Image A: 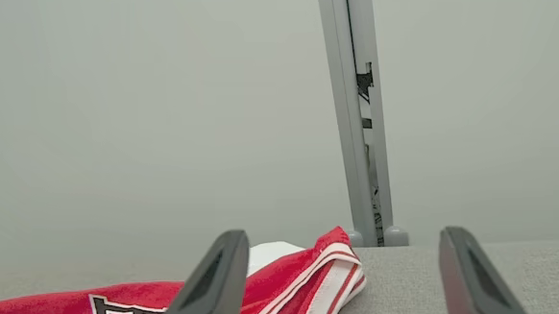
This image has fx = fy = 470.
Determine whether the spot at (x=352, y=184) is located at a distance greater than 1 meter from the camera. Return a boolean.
false
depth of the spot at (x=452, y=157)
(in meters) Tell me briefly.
It's roughly 0.686 meters from the lens.
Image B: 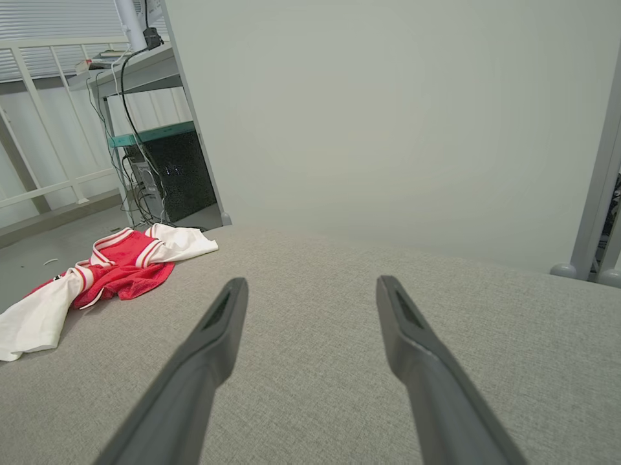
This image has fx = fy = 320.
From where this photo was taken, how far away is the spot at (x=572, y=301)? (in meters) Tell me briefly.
Approximately 0.295 meters.
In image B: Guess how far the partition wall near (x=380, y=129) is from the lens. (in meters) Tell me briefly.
It's roughly 0.683 meters from the lens.
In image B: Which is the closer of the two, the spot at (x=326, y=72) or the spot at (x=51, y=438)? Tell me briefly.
Going with the spot at (x=51, y=438).
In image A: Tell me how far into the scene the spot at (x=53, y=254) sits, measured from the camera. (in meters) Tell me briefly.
Around 0.925 meters.
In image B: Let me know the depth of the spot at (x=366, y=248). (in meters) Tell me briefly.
0.459 meters.
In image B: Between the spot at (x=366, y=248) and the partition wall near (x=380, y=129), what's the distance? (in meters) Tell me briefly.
I'd say 0.332 meters.
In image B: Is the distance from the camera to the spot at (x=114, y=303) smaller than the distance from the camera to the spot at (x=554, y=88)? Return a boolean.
true
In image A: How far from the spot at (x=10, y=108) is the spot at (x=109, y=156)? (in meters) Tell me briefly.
I get 0.182 meters.
